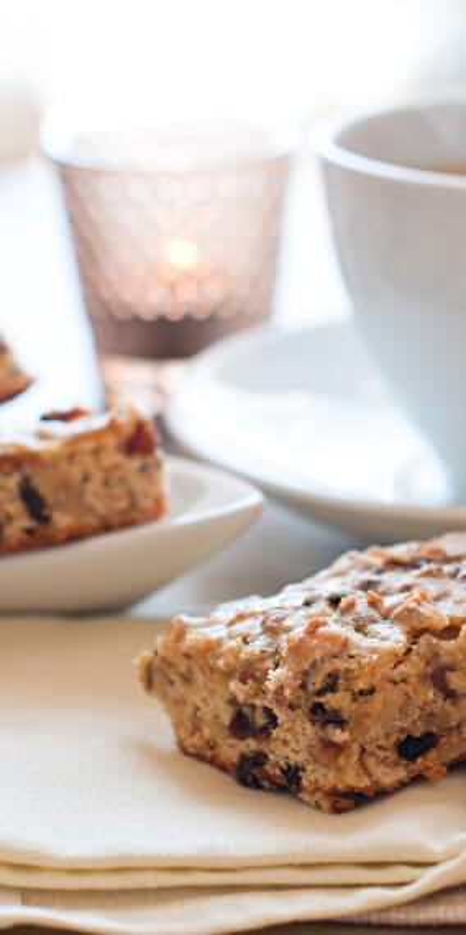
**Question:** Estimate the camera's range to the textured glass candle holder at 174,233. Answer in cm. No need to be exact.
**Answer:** 55 centimeters

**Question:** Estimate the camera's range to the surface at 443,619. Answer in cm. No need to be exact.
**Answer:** 38 centimeters

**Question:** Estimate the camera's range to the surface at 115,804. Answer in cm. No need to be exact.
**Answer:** 38 centimeters

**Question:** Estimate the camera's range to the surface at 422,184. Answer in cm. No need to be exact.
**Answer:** 45 centimeters

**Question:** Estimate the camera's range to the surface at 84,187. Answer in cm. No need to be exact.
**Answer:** 54 centimeters

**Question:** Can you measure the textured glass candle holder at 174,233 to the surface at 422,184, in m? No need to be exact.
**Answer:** 0.11 meters

